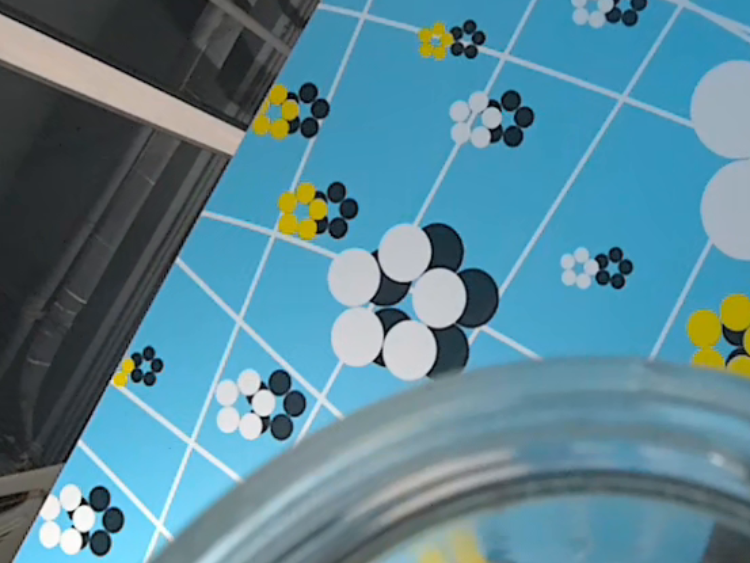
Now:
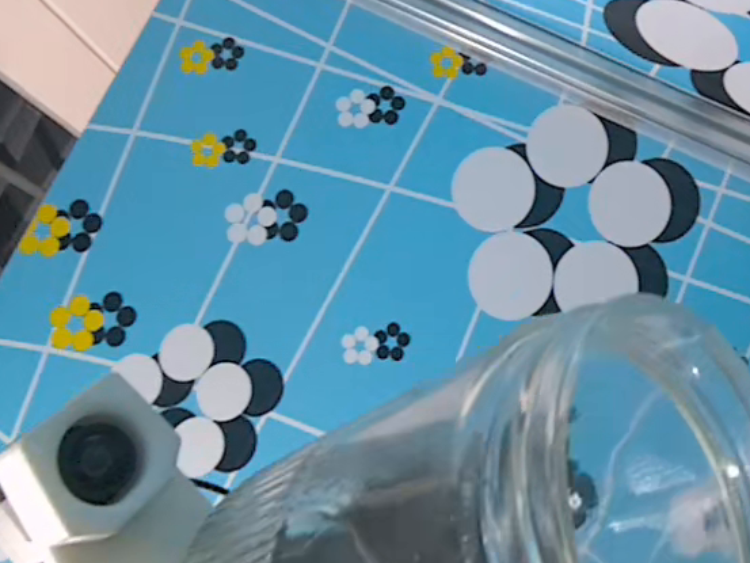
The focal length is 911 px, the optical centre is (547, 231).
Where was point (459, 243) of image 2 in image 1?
[694, 167]
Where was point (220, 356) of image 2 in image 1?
[437, 260]
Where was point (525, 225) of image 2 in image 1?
out of view
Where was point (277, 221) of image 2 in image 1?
[502, 124]
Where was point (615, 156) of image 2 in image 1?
out of view
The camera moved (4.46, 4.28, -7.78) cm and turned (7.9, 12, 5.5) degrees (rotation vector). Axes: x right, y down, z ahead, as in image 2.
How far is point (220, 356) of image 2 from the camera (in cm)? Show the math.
Same point in image 1: (437, 260)
Lens distortion: small, but non-square pixels can throw off triangulation
Depth ≈ 83.9 cm
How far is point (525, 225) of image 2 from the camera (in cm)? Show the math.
Same point in image 1: out of view, so can't triangulate
Depth ≈ 86.4 cm
